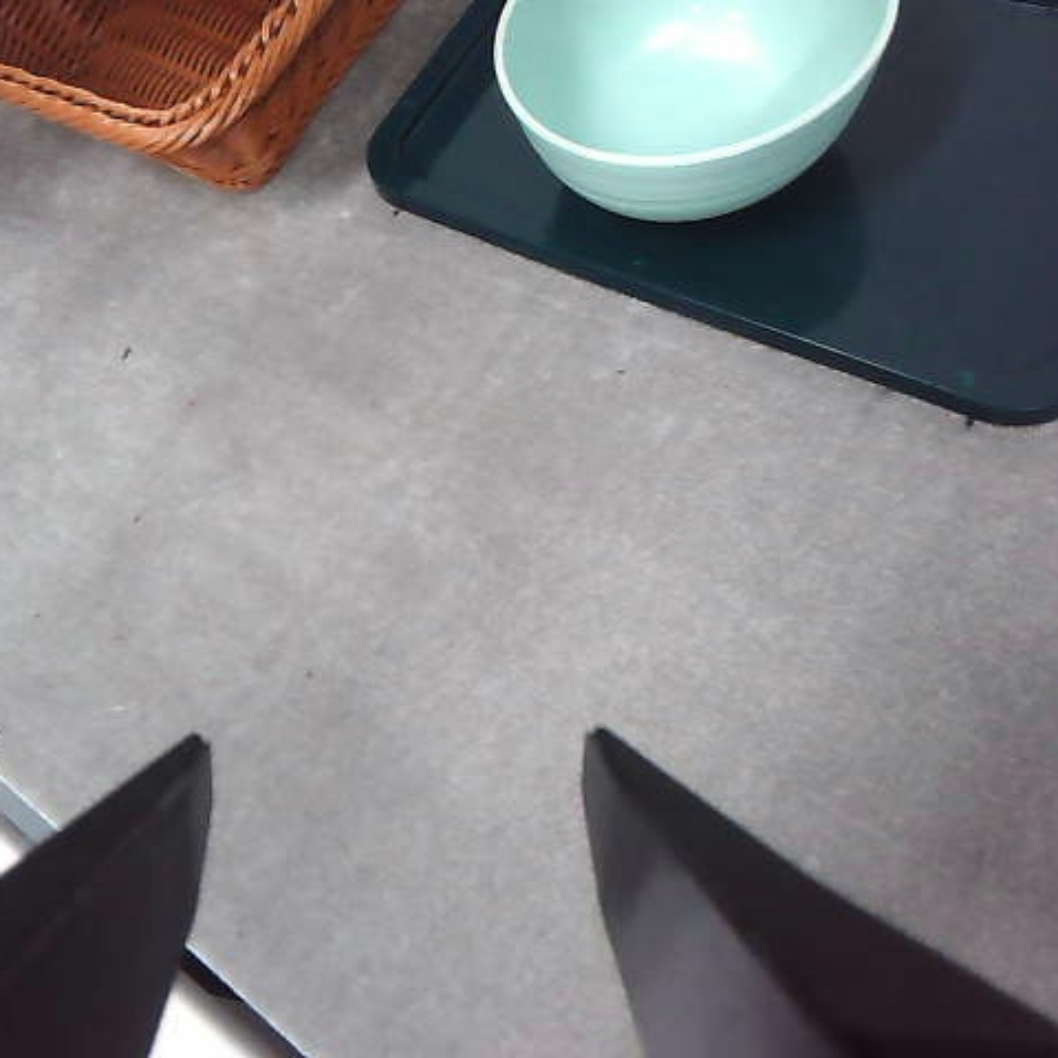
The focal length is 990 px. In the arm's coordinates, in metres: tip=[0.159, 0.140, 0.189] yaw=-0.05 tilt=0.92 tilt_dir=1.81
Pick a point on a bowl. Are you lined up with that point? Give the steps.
Bowl: pixel (688, 93)
Spot straight below the gripper: (610, 927)
Error right in the image ≈ 0.058 m
Error up in the image ≈ 0.279 m
Image right, in the arm's axes = (cos(yaw), sin(yaw)) = (cos(-0.05), sin(-0.05)) = (0.999, -0.050)
Image up, in the arm's axes = (-sin(yaw), cos(yaw)) = (0.050, 0.999)
Move = error right × image right + error up × image up = 0.058 × (0.999, -0.050) + 0.279 × (0.050, 0.999) = (0.072, 0.276) m
New position = tip + move = (0.159, 0.140) + (0.072, 0.276) = (0.231, 0.416) m
Distance to move = √(0.072² + 0.276²) = 0.285 m
Lined up (within 0.02 m)? 0.285 ≥ 0.02, so no
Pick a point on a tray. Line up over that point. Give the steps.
Tray: pixel (904, 267)
Spot straight below the gripper: (610, 927)
Error right in the image ≈ 0.112 m
Error up in the image ≈ 0.190 m
Image right, in the arm's axes = (cos(yaw), sin(yaw)) = (cos(-0.05), sin(-0.05)) = (0.999, -0.050)
Image up, in the arm's axes = (-sin(yaw), cos(yaw)) = (0.050, 0.999)
Move = error right × image right + error up × image up = 0.112 × (0.999, -0.050) + 0.190 × (0.050, 0.999) = (0.121, 0.184) m
New position = tip + move = (0.159, 0.140) + (0.121, 0.184) = (0.280, 0.324) m
Distance to move = √(0.121² + 0.184²) = 0.220 m
Lined up to begin with (within 0.02 m)? 0.220 ≥ 0.02, so no
